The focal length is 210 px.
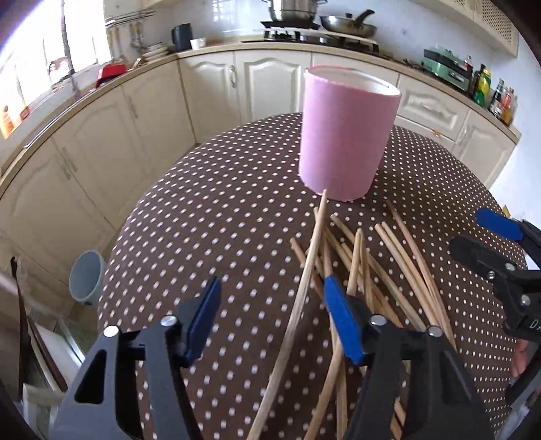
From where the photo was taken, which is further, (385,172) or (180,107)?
(180,107)

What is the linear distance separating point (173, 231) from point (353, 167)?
0.164 metres

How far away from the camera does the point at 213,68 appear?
0.873 meters

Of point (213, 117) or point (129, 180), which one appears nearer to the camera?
point (129, 180)

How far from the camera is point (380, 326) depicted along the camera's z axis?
0.226 feet

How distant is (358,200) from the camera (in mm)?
184

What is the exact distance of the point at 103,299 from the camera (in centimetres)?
12.5

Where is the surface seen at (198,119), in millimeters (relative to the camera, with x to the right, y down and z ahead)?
(-493, -721, 1200)

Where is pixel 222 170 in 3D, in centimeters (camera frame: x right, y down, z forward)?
(-5.2, -5.9, 20.9)

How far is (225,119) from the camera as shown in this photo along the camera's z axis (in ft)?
3.798

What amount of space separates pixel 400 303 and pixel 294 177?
14.7 centimetres

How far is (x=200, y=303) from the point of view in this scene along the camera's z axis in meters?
0.086

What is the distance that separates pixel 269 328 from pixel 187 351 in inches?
2.67

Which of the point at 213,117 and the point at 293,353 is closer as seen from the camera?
the point at 293,353

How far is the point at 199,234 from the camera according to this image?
0.163 m

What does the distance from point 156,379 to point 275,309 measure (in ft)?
0.303

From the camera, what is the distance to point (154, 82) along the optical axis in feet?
2.511

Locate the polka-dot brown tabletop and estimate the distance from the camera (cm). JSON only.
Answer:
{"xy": [210, 217], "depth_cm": 17.3}

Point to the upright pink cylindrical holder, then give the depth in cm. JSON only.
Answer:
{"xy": [345, 135], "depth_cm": 14.5}
